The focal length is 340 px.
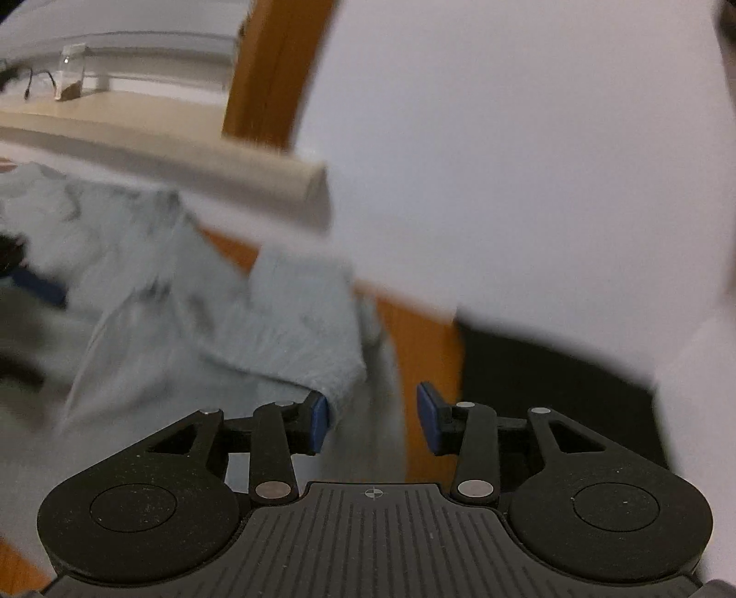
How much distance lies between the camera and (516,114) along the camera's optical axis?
0.254m

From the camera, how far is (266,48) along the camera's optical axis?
0.745 ft

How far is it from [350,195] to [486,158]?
0.136m

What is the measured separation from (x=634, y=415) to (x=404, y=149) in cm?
43.9

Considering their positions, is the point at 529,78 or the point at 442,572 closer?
the point at 442,572

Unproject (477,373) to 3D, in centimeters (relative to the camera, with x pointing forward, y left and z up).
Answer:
(32.5, -9.8, -6.8)

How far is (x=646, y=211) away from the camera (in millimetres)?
278

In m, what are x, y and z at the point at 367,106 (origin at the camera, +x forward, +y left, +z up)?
(0.270, 0.009, 0.176)

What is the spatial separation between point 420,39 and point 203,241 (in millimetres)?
290

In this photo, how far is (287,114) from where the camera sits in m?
0.276

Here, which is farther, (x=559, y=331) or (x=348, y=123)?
(x=559, y=331)

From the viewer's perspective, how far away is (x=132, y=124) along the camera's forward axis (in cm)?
27.3

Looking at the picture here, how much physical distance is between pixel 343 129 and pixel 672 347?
0.535 metres

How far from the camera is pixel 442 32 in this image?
0.720ft

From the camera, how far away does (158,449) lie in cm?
6.4

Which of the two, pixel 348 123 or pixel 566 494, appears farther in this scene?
pixel 348 123

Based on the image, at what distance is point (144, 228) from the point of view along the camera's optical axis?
0.303 metres
